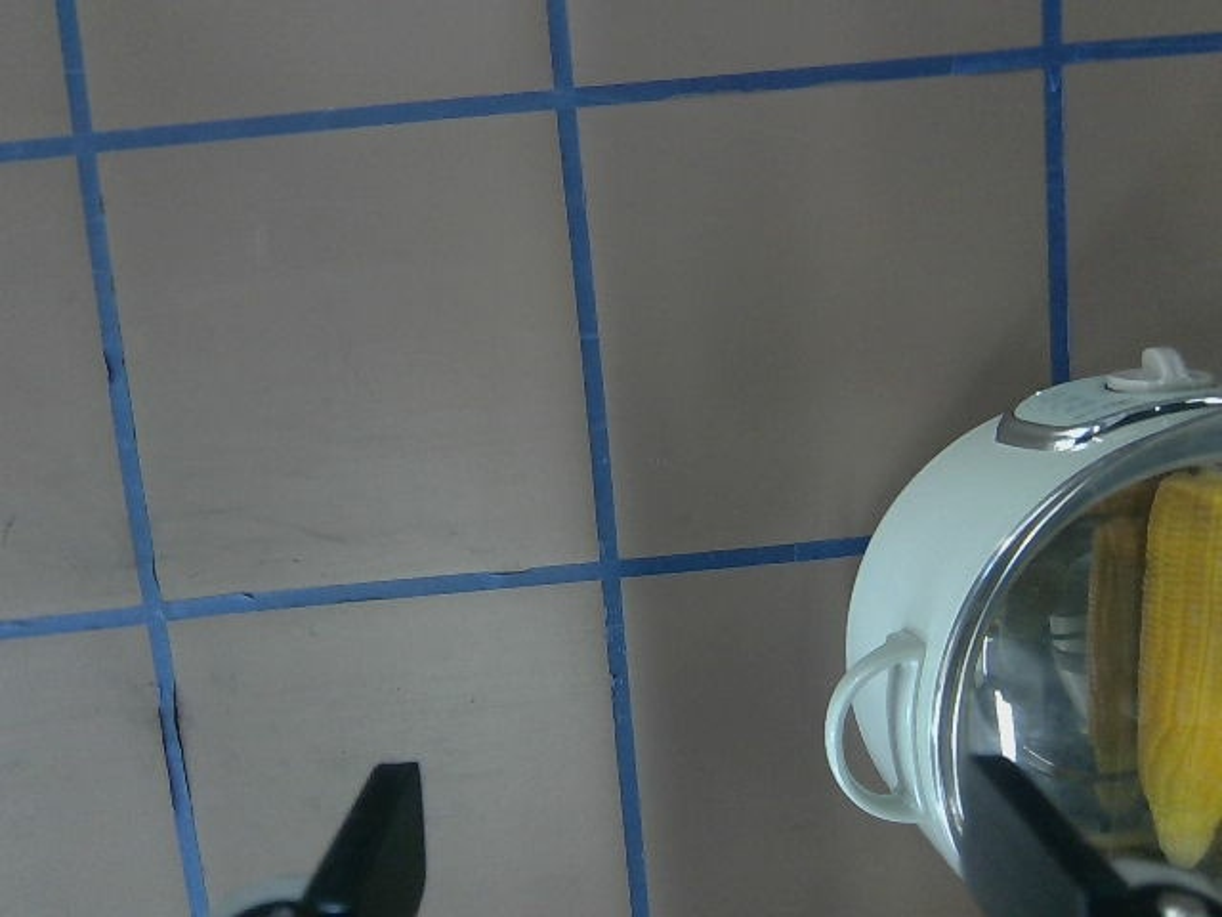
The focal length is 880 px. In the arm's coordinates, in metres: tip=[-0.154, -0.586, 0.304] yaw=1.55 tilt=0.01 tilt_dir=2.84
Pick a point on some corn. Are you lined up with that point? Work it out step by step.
Corn: pixel (1180, 610)
Going straight down, the gripper lands at: (639, 515)
Offset right in the image ≈ 0.233 m
Offset up in the image ≈ -0.032 m
Image right, in the arm's axes = (cos(yaw), sin(yaw)) = (cos(1.55), sin(1.55)) = (0.021, 1.000)
Image up, in the arm's axes = (-sin(yaw), cos(yaw)) = (-1.000, 0.021)
Move = offset right · image right + offset up · image up = 0.233 · (0.021, 1.000) + (-0.032) · (-1.000, 0.021) = (0.037, 0.232) m
Goal = tip + move = (-0.154, -0.586) + (0.037, 0.232) = (-0.117, -0.354) m
Length of the move = √(0.037² + 0.232²) = 0.235 m
Lined up (within 0.02 m)? 0.235 ≥ 0.02, so no
